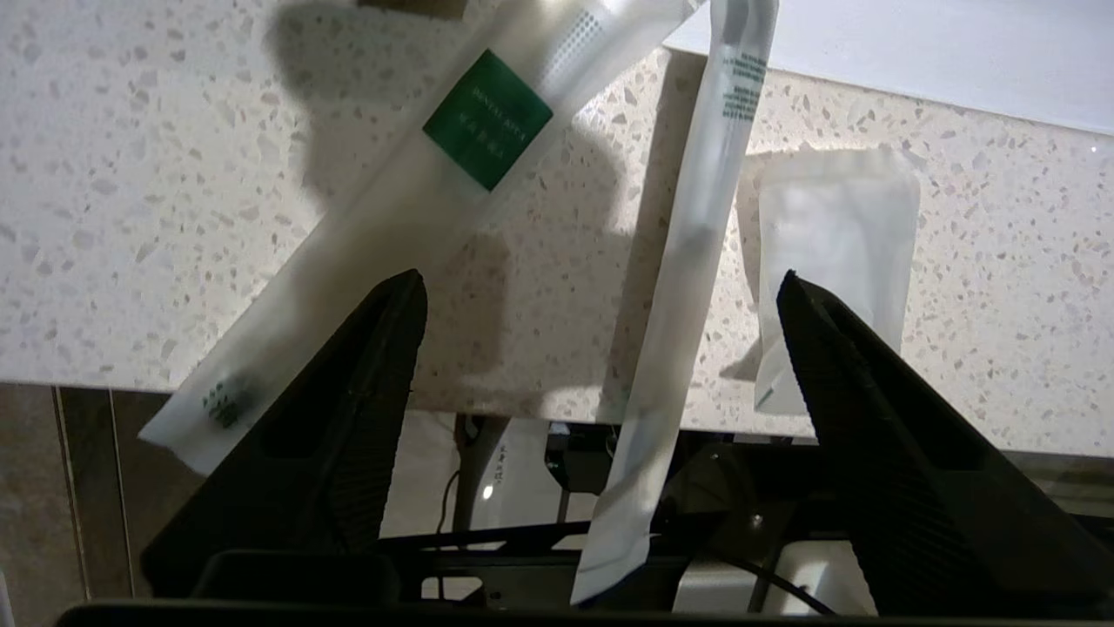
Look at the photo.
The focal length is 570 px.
Where along the depth axis is the green label, counting from the camera?
a) 574 mm
b) 78 mm
c) 296 mm
d) 152 mm
d) 152 mm
What's the distance from my viewpoint to the small white sachet?
a) 267 mm
b) 175 mm
b) 175 mm
Before I do anything, I need to know how wide the green label is.
a) 49 mm
b) 25 mm
b) 25 mm
Looking at this photo, what's the depth of the slim packet?
a) 169 mm
b) 89 mm
a) 169 mm
